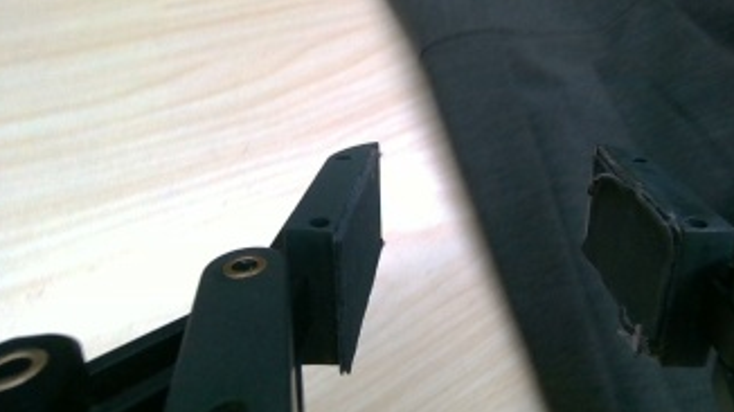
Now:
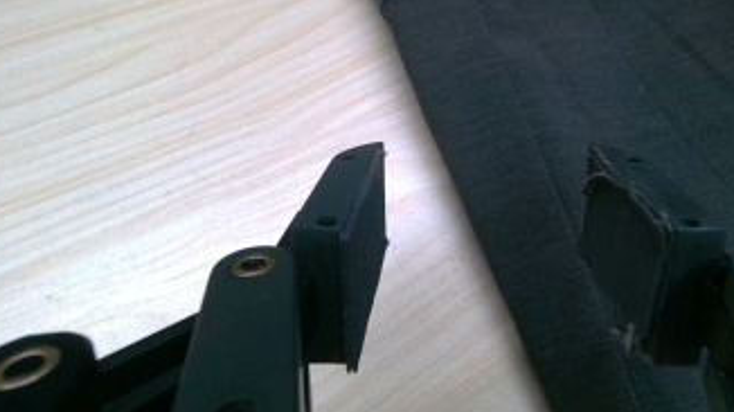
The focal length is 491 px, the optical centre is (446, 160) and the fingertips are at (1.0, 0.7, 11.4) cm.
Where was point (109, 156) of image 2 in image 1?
[168, 164]
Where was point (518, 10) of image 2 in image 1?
[540, 70]
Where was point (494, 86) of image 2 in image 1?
[517, 138]
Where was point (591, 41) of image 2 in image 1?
[600, 106]
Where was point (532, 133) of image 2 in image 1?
[548, 184]
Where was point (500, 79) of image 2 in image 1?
[523, 132]
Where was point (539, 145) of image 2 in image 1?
[553, 192]
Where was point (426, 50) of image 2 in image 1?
[460, 100]
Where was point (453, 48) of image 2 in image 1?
[483, 100]
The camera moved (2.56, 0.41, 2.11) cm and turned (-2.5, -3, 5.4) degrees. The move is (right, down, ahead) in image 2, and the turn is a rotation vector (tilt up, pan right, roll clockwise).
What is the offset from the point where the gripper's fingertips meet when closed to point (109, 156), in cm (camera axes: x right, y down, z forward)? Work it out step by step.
Same point in image 1: (168, 164)
Lens distortion: small
Without the rotation = (168, 164) rotated by (2.5, 3, -5.4) degrees = (202, 167)
Shift in x = 202 - 109 = 93 px
Pixels from centre = 202 - 446 = -244 px
Depth = (focal length * move right - pixels from centre * move ahead) / shift = (491 * 2.56 - (-244) * 2.11) / 93 = (1256.96 - (-514.84)) / 93 = 1771.8 / 93 = 19.1 cm
Right of the camera ~ -13.3 cm
Down from the camera ~ -0.2 cm
Offset = (right, down, depth) - fingertips = (-13.3, -0.2, 19.1) - (1.0, 0.7, 11.4) = (-14.3, -0.9, 7.7) cm
Would closing now pinch that exact spot? no
